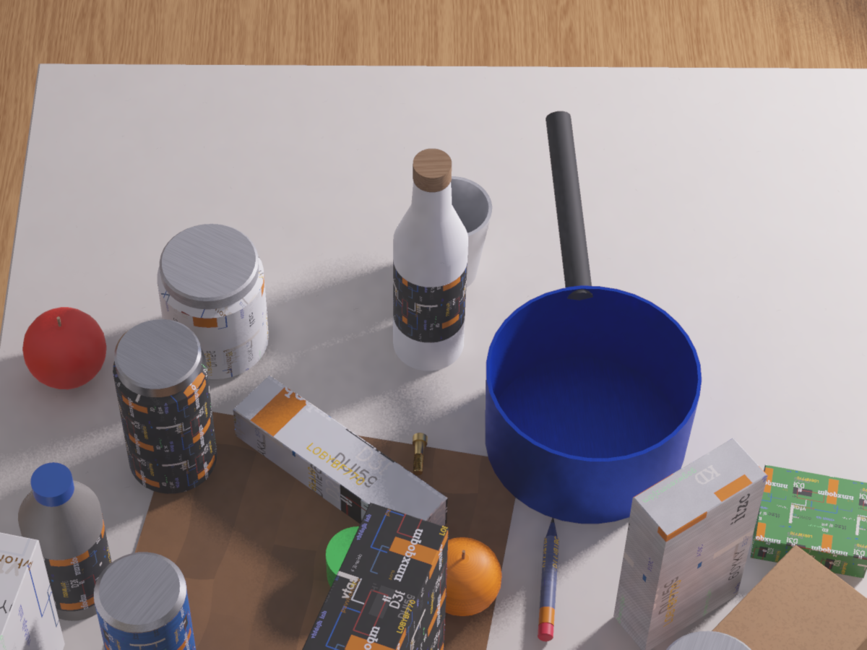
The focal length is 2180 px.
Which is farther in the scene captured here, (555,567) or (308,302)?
(308,302)

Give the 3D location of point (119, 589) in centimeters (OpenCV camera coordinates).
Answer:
(-22.4, 18.9, 155.5)

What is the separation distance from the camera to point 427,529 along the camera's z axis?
1471 millimetres

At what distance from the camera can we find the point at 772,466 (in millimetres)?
1739

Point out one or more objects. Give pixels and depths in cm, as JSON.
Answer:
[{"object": "pot", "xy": [587, 381], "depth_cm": 181.5}, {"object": "marker", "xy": [548, 584], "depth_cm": 169.1}]

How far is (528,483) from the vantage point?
1.72 meters

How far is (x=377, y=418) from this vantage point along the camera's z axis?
5.894 feet

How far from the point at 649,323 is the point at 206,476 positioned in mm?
378

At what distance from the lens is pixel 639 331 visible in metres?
1.78

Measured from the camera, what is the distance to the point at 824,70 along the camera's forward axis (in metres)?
2.04

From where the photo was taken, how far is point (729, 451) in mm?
1574

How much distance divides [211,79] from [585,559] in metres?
0.61

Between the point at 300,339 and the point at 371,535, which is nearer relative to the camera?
the point at 371,535

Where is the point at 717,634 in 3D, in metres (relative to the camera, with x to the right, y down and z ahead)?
(0.197, 0.215, 1.511)

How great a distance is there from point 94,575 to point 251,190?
441 millimetres

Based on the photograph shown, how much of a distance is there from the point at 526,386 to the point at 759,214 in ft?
0.94

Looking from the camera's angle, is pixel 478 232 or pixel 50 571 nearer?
pixel 50 571

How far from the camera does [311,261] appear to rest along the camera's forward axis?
1.89 m
